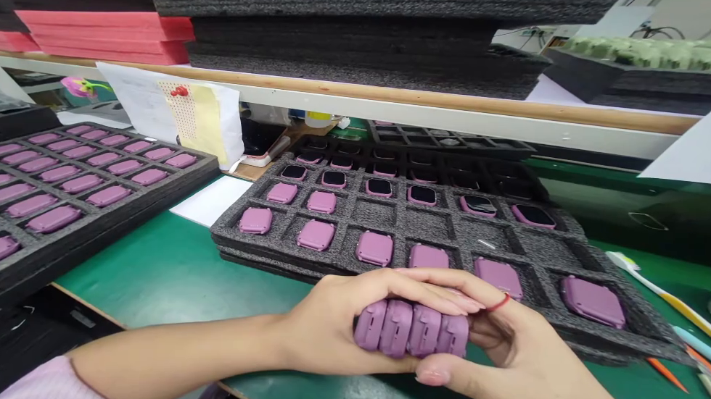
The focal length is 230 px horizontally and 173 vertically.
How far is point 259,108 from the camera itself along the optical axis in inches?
22.43

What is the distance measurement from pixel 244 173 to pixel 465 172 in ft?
1.352

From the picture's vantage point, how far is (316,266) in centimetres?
26.3

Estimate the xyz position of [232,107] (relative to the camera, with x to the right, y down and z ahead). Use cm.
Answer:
(-18.3, -18.5, 30.3)

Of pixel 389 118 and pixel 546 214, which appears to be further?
pixel 546 214

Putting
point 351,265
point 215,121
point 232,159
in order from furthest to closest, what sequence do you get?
point 232,159 > point 215,121 > point 351,265

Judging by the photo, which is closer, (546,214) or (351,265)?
(351,265)

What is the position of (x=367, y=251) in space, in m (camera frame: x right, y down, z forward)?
(0.009, 0.075, 0.275)

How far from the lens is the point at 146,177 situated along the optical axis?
1.020 ft

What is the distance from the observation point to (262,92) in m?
0.285

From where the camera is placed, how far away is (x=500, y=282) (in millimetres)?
279

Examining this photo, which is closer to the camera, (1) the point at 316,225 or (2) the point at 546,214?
(1) the point at 316,225

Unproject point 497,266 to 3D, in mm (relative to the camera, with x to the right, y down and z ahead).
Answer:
(142, 92, 297)

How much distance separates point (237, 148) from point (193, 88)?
139 millimetres

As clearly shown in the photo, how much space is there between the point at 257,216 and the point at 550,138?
0.337 metres

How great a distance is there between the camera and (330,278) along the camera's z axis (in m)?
0.188

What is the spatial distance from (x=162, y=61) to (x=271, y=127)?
234 mm

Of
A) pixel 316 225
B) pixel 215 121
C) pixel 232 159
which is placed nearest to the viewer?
pixel 316 225

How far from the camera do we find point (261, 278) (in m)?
0.293

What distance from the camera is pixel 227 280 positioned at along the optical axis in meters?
0.279

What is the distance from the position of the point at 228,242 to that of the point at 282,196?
107 millimetres

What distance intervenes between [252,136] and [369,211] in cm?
30.4

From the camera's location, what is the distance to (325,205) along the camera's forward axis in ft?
1.053
